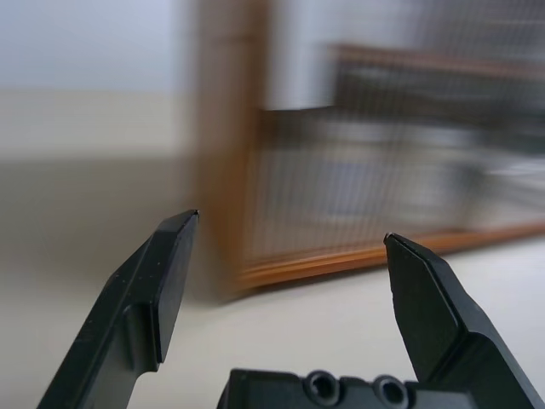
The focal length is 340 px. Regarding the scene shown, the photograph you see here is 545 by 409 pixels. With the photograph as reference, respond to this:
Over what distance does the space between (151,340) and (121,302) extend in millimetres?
12

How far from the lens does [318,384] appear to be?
6.4 centimetres

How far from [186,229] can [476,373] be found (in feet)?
0.246

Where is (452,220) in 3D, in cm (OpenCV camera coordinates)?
(12.1, 1.0, 22.5)

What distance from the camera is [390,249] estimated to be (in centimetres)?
10.9

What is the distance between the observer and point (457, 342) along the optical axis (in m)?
0.069

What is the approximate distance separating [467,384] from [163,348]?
0.066 m

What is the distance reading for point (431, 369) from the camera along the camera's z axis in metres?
0.078

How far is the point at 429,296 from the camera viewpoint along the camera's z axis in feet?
0.264

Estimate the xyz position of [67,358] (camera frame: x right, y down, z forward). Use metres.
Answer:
(-0.036, 0.027, 0.057)

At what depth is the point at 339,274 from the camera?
0.699 feet

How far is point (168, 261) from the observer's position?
0.076m

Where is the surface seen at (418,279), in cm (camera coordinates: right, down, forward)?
(3.8, 1.9, 8.7)

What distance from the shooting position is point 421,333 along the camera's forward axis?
0.274ft

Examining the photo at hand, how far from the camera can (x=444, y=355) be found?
0.239 ft

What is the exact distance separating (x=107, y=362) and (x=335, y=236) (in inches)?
6.02

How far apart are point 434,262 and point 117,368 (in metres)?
0.076
